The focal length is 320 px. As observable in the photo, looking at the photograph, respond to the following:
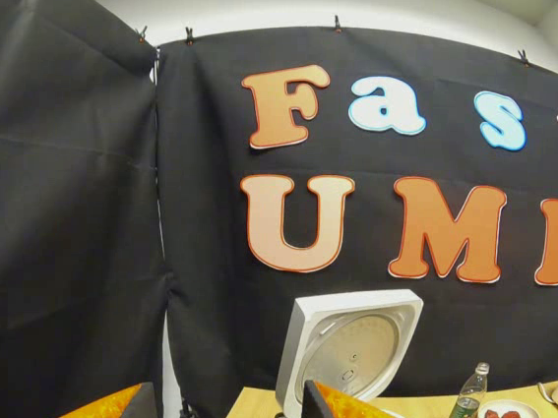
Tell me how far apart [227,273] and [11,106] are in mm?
871

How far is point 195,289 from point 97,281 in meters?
0.40

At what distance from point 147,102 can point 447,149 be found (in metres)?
1.03

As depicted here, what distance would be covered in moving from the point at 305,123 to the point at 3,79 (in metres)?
0.85

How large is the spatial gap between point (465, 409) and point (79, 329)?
3.096ft

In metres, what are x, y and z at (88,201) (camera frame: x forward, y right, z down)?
(0.686, -0.471, -0.039)

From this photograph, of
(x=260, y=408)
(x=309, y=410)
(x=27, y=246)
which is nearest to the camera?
(x=309, y=410)

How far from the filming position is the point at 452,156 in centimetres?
86.6

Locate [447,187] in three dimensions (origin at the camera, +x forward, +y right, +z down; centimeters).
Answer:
(85.9, 51.0, -9.4)

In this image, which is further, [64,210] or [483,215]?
[483,215]

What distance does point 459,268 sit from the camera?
82.0cm

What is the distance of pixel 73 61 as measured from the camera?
25.40 inches

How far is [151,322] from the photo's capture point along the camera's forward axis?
88.9 cm

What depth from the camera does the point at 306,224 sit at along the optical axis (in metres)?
0.94

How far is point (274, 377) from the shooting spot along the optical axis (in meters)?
0.95

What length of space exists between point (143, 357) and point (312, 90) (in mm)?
1122

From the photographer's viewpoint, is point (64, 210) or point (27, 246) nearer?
point (27, 246)

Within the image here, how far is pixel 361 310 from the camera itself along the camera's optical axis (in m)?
0.43

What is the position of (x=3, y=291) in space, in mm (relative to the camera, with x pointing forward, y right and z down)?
(393, -500, 150)

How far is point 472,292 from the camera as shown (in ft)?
2.62

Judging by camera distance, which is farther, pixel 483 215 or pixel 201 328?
pixel 201 328

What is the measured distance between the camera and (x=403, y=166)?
897mm

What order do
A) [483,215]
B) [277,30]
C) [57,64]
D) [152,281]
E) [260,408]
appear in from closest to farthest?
[57,64] < [260,408] < [483,215] < [152,281] < [277,30]
